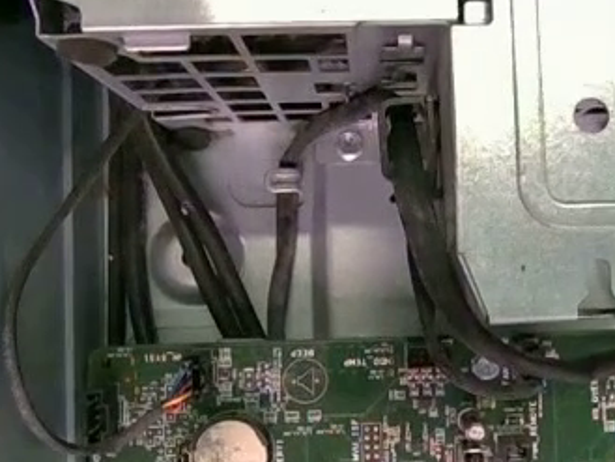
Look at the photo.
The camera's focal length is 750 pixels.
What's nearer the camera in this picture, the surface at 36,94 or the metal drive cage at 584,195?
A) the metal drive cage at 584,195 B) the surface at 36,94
A)
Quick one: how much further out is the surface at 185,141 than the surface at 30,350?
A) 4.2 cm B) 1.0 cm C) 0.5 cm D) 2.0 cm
A)
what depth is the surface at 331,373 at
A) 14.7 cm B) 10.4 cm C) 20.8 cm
C)
